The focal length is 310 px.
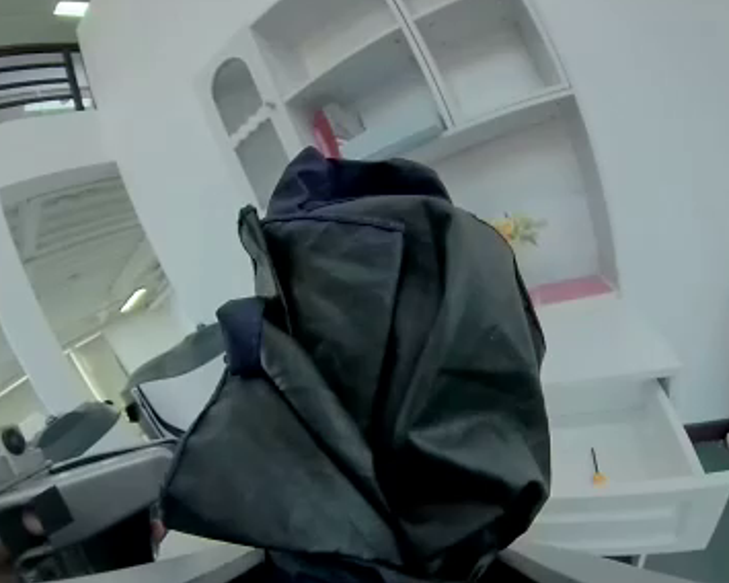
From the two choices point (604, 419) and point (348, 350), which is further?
point (604, 419)

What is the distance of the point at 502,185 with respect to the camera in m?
0.94

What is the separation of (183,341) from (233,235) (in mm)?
546

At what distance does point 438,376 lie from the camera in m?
0.07

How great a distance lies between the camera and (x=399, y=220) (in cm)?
9.2

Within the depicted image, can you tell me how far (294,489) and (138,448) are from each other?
12.0 cm

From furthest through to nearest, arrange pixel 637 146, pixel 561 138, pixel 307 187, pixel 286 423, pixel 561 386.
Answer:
1. pixel 561 138
2. pixel 637 146
3. pixel 561 386
4. pixel 307 187
5. pixel 286 423

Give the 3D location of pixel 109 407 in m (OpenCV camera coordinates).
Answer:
(-0.886, 0.334, 0.865)

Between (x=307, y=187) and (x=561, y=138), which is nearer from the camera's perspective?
(x=307, y=187)

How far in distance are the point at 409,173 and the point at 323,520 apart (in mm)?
113

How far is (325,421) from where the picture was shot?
72 mm

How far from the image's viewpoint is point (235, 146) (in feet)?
3.35

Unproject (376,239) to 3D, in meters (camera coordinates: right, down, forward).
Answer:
(0.003, -0.015, 0.088)

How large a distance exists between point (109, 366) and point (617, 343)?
638.1 centimetres

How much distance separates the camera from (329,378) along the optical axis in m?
0.08

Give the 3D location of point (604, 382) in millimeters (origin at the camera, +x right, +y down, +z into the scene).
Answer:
(397, 129, 411)

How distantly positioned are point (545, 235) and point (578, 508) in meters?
0.84

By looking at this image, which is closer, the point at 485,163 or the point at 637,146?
the point at 637,146

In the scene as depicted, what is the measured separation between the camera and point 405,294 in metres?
0.09

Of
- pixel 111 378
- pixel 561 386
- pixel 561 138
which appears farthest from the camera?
pixel 111 378

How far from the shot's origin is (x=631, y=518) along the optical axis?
227mm

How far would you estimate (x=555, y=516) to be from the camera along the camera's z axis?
0.28m

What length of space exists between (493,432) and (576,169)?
104.2 cm
